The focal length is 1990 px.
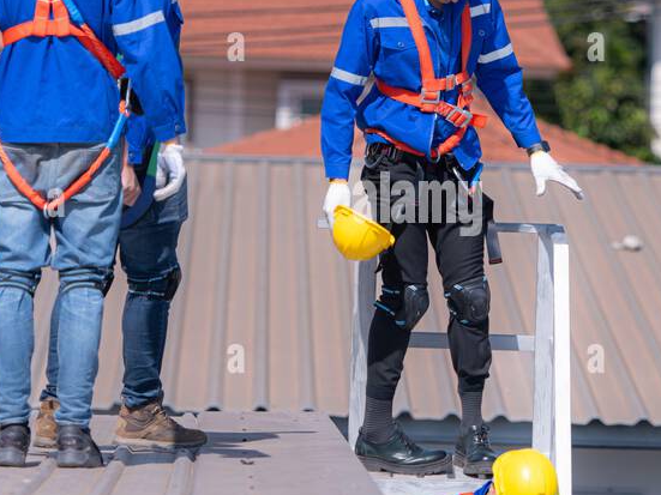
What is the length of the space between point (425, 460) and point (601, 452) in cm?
558

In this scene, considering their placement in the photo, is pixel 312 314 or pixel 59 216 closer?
pixel 59 216

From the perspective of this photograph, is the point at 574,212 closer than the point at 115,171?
No

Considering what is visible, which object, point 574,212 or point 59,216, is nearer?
point 59,216

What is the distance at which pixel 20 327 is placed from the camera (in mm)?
6470

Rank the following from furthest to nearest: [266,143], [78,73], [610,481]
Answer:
[266,143] → [610,481] → [78,73]

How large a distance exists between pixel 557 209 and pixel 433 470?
751cm

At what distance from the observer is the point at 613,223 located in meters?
14.7

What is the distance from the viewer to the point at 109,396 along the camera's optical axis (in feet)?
37.0

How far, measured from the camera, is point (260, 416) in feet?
27.8

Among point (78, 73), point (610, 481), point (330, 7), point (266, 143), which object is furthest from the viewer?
point (330, 7)

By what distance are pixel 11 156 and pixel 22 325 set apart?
1.80 ft

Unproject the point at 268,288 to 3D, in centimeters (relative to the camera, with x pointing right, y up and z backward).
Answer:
(-43, -28, -1370)

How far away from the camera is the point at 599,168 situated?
15.8m

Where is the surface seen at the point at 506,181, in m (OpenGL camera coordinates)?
(1.36, 0.51, -15.36)

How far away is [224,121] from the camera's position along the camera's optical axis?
97.3 ft

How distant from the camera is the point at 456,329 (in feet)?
25.1

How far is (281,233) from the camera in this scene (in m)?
14.7

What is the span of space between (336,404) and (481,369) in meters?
3.95

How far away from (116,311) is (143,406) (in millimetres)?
5542

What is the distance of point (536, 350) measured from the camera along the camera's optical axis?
7.37 meters

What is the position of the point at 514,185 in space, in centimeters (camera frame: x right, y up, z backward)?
(141, 48, -1525)

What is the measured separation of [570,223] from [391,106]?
727 cm
